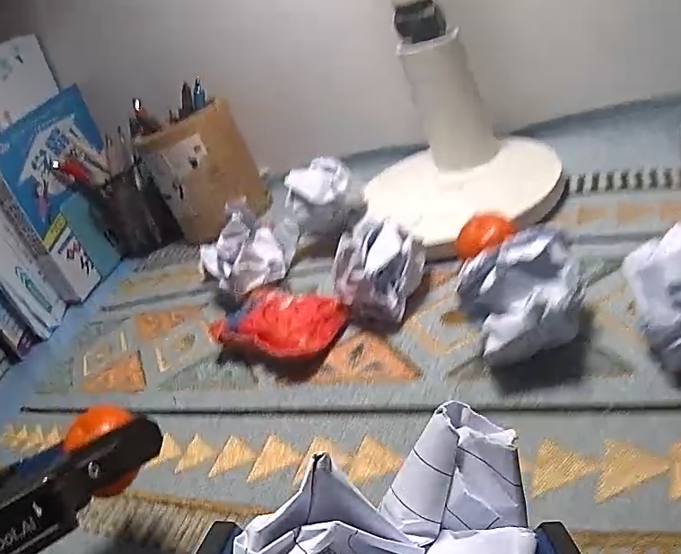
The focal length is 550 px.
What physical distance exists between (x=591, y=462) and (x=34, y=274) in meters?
0.559

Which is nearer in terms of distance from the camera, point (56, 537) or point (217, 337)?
point (56, 537)

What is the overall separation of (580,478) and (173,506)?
19.4cm

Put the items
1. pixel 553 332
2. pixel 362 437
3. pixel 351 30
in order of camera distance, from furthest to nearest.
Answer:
pixel 351 30 > pixel 362 437 > pixel 553 332

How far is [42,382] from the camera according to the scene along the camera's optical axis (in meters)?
0.448

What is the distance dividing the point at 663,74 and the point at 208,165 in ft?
1.277

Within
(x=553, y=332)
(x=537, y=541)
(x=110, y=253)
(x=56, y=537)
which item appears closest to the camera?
(x=537, y=541)

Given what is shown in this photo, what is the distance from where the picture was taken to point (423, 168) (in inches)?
16.84

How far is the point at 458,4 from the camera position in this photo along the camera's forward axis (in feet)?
1.312

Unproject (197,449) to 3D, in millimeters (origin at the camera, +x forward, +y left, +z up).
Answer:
(282, 79, -91)

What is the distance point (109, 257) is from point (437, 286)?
429 millimetres

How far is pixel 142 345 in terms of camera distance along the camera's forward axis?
41.3cm

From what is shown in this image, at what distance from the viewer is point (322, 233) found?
0.400 meters

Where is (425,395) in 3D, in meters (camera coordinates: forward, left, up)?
(0.250, -0.039, -0.055)

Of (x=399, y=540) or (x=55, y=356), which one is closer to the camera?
(x=399, y=540)

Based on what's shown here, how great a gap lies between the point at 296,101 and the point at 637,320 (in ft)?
1.236

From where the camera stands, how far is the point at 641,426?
0.617 feet

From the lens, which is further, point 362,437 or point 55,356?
point 55,356

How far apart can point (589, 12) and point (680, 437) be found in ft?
1.094

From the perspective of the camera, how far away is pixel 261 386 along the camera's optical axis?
1.002 feet

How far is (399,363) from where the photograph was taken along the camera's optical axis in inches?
10.87

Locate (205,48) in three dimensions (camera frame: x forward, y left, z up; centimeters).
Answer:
(50.2, 13.2, 22.8)

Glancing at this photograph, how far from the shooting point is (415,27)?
1.162ft
